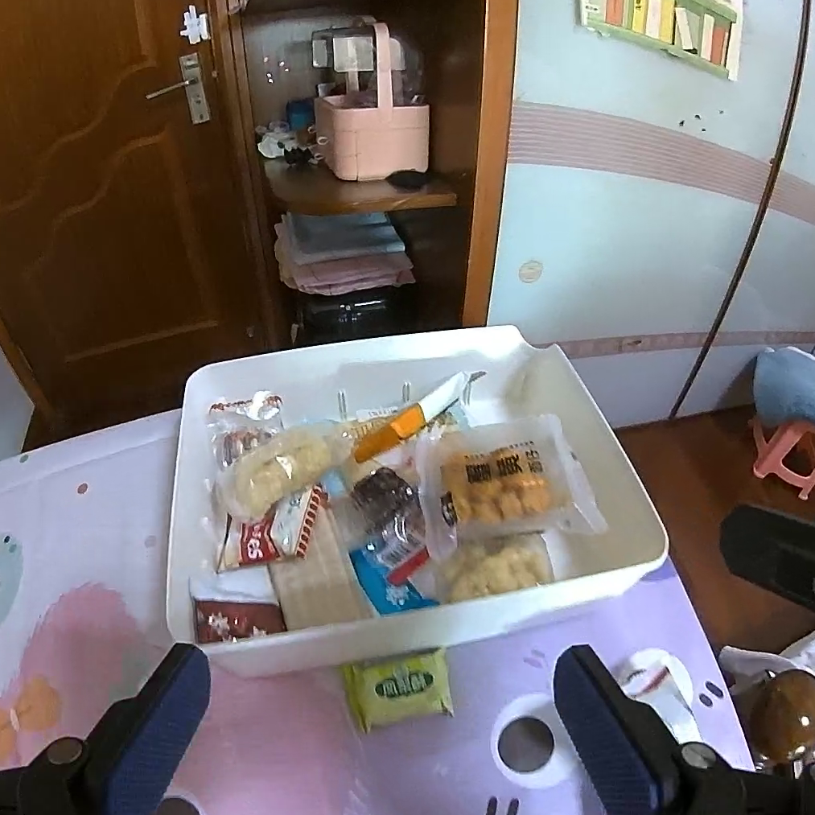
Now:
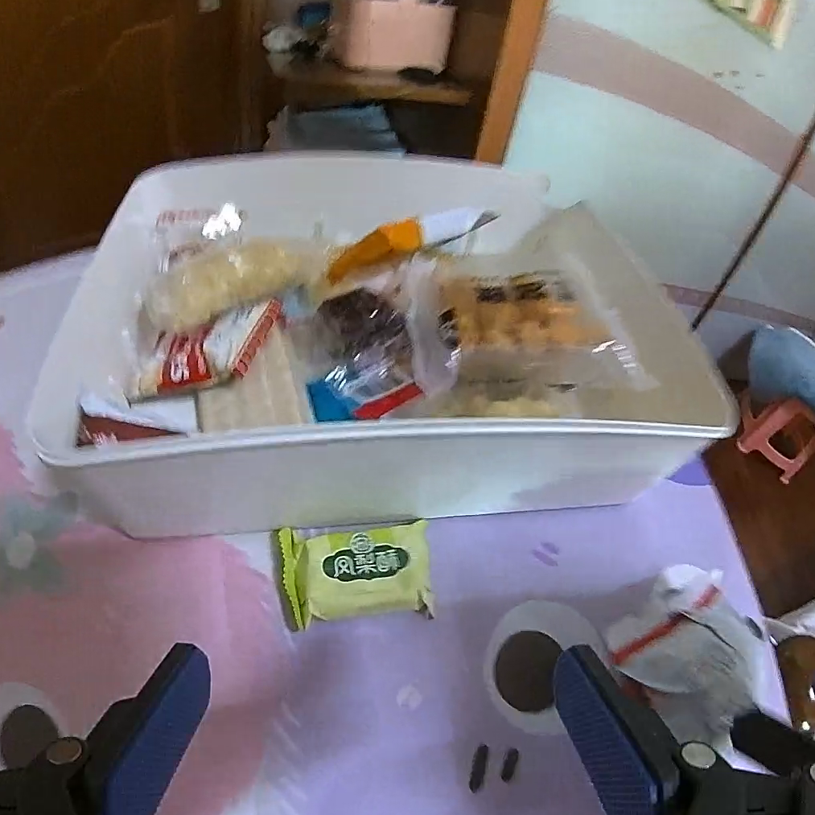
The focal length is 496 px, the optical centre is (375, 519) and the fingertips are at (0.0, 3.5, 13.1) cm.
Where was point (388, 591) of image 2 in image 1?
[420, 703]
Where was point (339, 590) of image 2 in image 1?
[388, 705]
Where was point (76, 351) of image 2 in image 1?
[180, 551]
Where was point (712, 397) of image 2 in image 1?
[653, 530]
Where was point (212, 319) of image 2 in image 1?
[272, 507]
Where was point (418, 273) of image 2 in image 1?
[424, 449]
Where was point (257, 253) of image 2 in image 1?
[299, 455]
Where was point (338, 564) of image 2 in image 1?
[386, 687]
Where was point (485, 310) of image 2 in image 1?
[475, 488]
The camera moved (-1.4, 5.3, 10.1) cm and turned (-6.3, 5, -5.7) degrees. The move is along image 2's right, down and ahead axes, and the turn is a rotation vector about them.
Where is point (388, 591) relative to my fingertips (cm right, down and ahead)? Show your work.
Match in image 1: (420, 703)
Lens distortion: too large to triangulate
Estimated depth ~ 21.1 cm
Right of the camera = (x - centre x) * depth / focal length = (388 - 375) * 21.1 / 496 = 0.6 cm
Down from the camera = (y - centre y) * depth / focal length = (591 - 519) * 21.1 / 496 = 3.1 cm
Offset = (right, down, depth) - fingertips = (0.6, 3.1, 21.1) - (0.0, 3.5, 13.1) = (0.6, -0.4, 8.0) cm
Is that point where the fingertips would close? no
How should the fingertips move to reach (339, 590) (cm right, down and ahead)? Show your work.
Match in image 1: (388, 705)
Lens distortion: too large to triangulate
Estimated depth ~ 20.9 cm
Right of the camera = (x - centre x) * depth / focal length = (339 - 375) * 20.9 / 496 = -1.5 cm
Down from the camera = (y - centre y) * depth / focal length = (590 - 519) * 20.9 / 496 = 3.0 cm
Offset = (right, down, depth) - fingertips = (-1.5, 3.0, 20.9) - (0.0, 3.5, 13.1) = (-1.5, -0.5, 7.8) cm
Is that point where the fingertips would close? no
